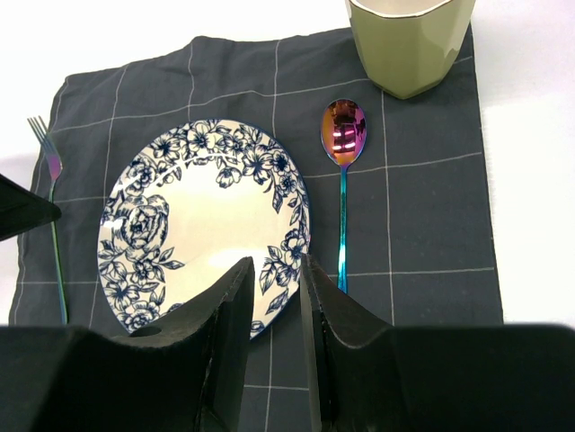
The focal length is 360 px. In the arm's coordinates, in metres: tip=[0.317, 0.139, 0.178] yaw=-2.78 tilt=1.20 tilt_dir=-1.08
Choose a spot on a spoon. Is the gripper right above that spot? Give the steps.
Spoon: pixel (344, 132)
Spot straight below the gripper: (340, 295)
Offset right in the image ≈ 0.015 m
Offset up in the image ≈ 0.129 m
Image right, in the arm's axes = (cos(yaw), sin(yaw)) = (cos(-2.78), sin(-2.78)) = (-0.935, -0.354)
Image up, in the arm's axes = (-sin(yaw), cos(yaw)) = (0.354, -0.935)
Move = offset right × image right + offset up × image up = 0.015 × (-0.935, -0.354) + 0.129 × (0.354, -0.935) = (0.032, -0.126) m
New position = tip + move = (0.317, 0.139) + (0.032, -0.126) = (0.349, 0.013) m
Length of the move = √(0.032² + (-0.126)²) = 0.130 m
Lined up (within 0.02 m)? 0.130 ≥ 0.02, so no
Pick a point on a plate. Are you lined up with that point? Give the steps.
Plate: pixel (212, 195)
Spot straight below the gripper: (340, 295)
Offset right in the image ≈ -0.114 m
Offset up in the image ≈ 0.094 m
Image right, in the arm's axes = (cos(yaw), sin(yaw)) = (cos(-2.78), sin(-2.78)) = (-0.935, -0.354)
Image up, in the arm's axes = (-sin(yaw), cos(yaw)) = (0.354, -0.935)
Move = offset right × image right + offset up × image up = -0.114 × (-0.935, -0.354) + 0.094 × (0.354, -0.935) = (0.140, -0.048) m
New position = tip + move = (0.317, 0.139) + (0.140, -0.048) = (0.457, 0.091) m
Length of the move = √(0.140² + (-0.048)²) = 0.148 m
Lined up (within 0.02 m)? 0.148 ≥ 0.02, so no
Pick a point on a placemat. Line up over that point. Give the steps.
Placemat: pixel (422, 256)
Spot straight below the gripper: (340, 295)
Offset right in the image ≈ 0.065 m
Offset up in the image ≈ 0.027 m
Image right, in the arm's axes = (cos(yaw), sin(yaw)) = (cos(-2.78), sin(-2.78)) = (-0.935, -0.354)
Image up, in the arm's axes = (-sin(yaw), cos(yaw)) = (0.354, -0.935)
Move = offset right × image right + offset up × image up = 0.065 × (-0.935, -0.354) + 0.027 × (0.354, -0.935) = (-0.051, -0.048) m
New position = tip + move = (0.317, 0.139) + (-0.051, -0.048) = (0.266, 0.091) m
Length of the move = √((-0.051)² + (-0.048)²) = 0.070 m
Already lined up (within 0.02 m)? 0.070 ≥ 0.02, so no
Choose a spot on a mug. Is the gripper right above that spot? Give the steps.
Mug: pixel (408, 40)
Spot straight below the gripper: (340, 295)
Offset right in the image ≈ 0.068 m
Offset up in the image ≈ 0.145 m
Image right, in the arm's axes = (cos(yaw), sin(yaw)) = (cos(-2.78), sin(-2.78)) = (-0.935, -0.354)
Image up, in the arm's axes = (-sin(yaw), cos(yaw)) = (0.354, -0.935)
Move = offset right × image right + offset up × image up = 0.068 × (-0.935, -0.354) + 0.145 × (0.354, -0.935) = (-0.012, -0.160) m
New position = tip + move = (0.317, 0.139) + (-0.012, -0.160) = (0.305, -0.021) m
Length of the move = √((-0.012)² + (-0.160)²) = 0.160 m
Lined up (within 0.02 m)? 0.160 ≥ 0.02, so no
